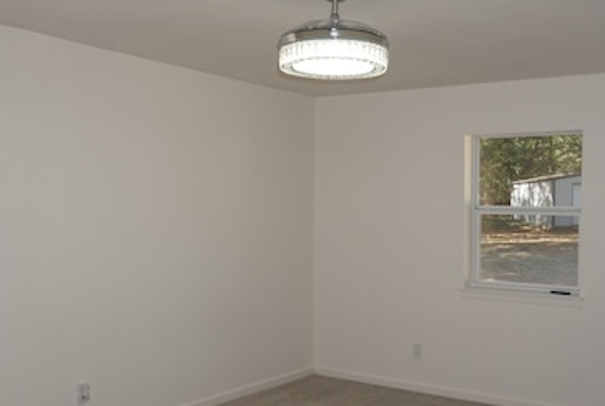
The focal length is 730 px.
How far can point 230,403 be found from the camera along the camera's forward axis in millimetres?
5178

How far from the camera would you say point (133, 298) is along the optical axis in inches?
180

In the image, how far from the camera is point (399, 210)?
5.64 metres

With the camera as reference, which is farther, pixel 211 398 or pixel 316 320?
pixel 316 320

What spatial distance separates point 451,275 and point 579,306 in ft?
3.10

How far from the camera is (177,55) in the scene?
447 cm

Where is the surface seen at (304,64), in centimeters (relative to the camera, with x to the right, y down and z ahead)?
(1, -54, 288)

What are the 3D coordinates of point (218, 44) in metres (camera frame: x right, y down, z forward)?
(-0.47, -0.88, 4.12)

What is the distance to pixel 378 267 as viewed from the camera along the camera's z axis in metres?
5.76

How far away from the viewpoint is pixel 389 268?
5.69 meters

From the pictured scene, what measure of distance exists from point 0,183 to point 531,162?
3.47m

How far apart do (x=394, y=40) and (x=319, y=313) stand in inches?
111

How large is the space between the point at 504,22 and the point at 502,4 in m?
0.32

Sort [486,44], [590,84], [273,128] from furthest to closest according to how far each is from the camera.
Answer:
[273,128] > [590,84] > [486,44]

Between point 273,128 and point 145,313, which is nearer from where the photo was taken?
point 145,313

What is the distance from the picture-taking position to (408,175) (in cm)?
559

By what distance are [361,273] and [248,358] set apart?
1135 mm

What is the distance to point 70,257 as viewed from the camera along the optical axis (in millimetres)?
4168

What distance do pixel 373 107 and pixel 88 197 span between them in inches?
95.9

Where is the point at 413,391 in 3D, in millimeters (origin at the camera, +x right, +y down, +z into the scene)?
(844, 1441, 5513)

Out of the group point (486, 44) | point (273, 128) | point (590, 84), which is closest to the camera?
point (486, 44)

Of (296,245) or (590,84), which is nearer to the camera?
(590,84)

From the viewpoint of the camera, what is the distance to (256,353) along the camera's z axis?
5.54 m
